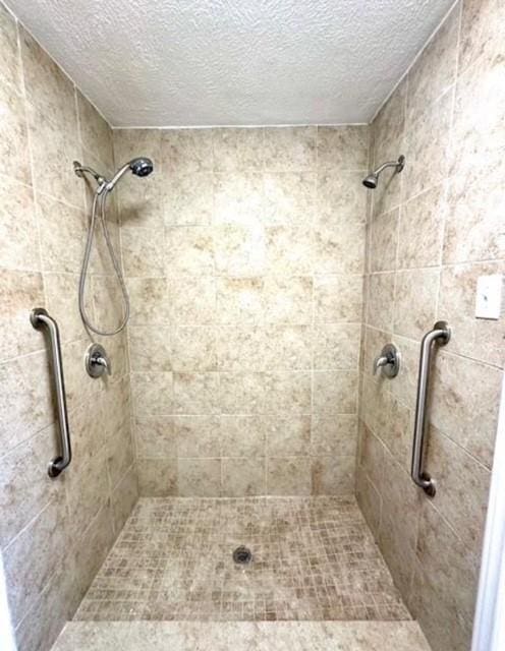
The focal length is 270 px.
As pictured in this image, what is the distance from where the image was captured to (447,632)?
2.90 feet

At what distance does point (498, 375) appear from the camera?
707 mm

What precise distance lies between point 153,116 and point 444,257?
147cm

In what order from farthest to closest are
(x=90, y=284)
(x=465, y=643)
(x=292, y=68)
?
(x=90, y=284) > (x=292, y=68) > (x=465, y=643)

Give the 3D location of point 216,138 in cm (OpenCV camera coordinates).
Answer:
(-19, -100, 145)

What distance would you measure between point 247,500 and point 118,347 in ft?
4.03

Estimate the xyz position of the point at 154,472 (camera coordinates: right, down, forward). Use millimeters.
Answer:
(-617, 925, 1702)

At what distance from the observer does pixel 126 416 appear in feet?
5.22

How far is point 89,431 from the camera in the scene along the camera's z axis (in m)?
1.23

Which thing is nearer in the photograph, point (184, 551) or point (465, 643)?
point (465, 643)

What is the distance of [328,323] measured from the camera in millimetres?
1575

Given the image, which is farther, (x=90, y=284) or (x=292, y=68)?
(x=90, y=284)

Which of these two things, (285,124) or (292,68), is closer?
(292,68)

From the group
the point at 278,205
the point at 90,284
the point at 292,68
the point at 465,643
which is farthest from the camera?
the point at 278,205

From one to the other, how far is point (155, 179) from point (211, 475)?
5.82ft

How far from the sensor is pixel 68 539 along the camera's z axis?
1.08 m

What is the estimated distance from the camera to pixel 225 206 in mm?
1489

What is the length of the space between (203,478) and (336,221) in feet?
5.71

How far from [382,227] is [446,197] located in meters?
0.44

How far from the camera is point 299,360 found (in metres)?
1.60

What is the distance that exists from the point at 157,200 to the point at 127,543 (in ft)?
6.04

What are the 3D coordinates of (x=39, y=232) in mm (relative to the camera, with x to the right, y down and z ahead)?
(-759, -332, 964)

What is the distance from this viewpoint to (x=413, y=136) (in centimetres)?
106
